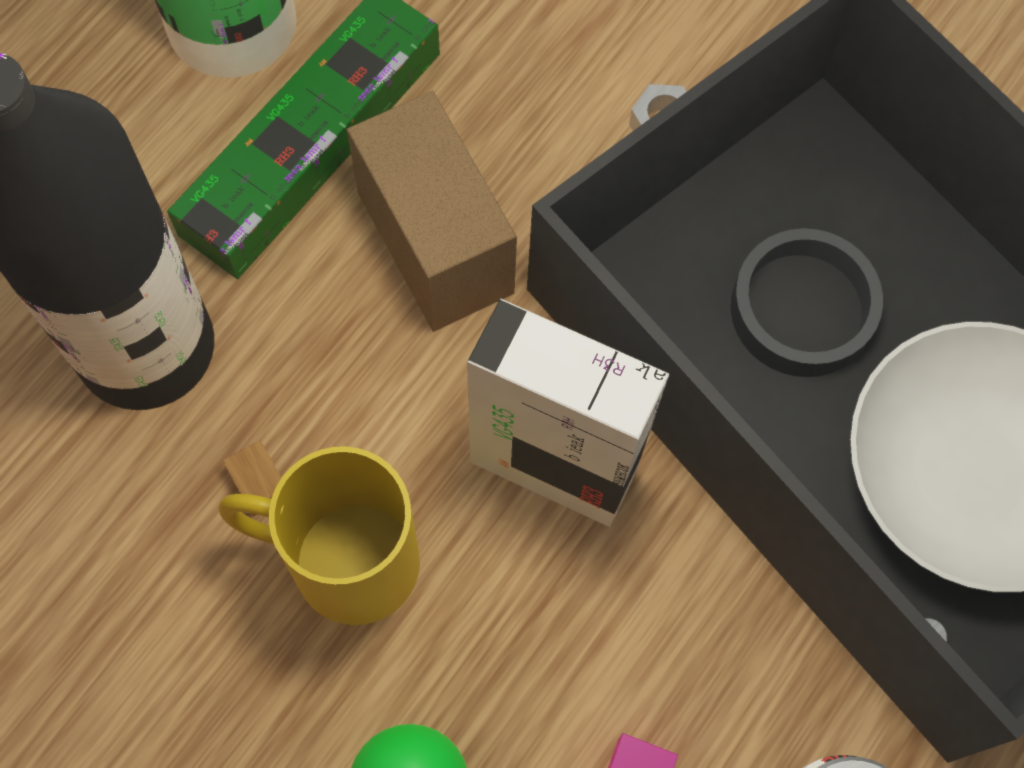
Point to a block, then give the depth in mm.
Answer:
[253,471], 895 mm

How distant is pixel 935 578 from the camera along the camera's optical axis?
2.934 ft

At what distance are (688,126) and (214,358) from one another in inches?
12.81

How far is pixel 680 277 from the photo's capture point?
958 mm

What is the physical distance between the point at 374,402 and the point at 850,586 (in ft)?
1.016

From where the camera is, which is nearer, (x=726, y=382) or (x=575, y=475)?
(x=575, y=475)

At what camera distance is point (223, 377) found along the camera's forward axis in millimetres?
933

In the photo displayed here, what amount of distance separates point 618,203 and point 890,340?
19.4cm

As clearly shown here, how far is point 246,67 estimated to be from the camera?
0.997 meters

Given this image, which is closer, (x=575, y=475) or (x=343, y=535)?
(x=575, y=475)

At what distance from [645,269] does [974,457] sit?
0.234 metres

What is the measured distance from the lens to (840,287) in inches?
37.68

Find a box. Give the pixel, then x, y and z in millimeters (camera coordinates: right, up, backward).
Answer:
[433, 210], at (-46, 102, -879)

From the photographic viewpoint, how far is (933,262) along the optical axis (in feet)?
3.163

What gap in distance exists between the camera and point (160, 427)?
92.1 cm

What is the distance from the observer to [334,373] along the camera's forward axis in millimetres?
935

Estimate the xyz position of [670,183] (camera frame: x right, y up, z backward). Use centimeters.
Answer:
(10.2, 12.9, -96.2)

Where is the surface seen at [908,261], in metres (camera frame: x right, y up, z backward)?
(0.255, 0.079, -0.964)

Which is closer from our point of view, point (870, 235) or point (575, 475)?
point (575, 475)
